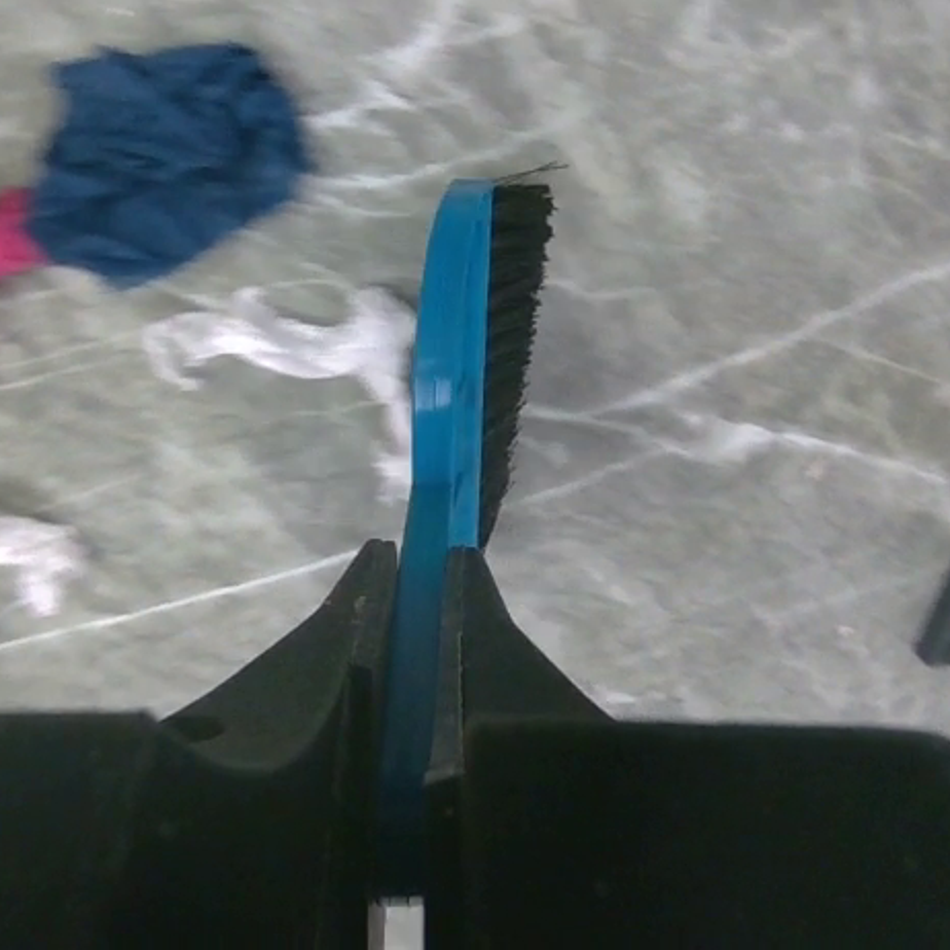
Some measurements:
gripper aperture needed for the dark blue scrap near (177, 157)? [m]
About 0.054 meters, judging by the image.
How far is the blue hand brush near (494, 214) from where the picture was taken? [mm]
The depth is 193 millimeters.
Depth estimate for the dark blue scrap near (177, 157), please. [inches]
The dark blue scrap near (177, 157) sits about 6.9 inches away.
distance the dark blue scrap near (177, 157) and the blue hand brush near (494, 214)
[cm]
Approximately 6.6 centimeters.
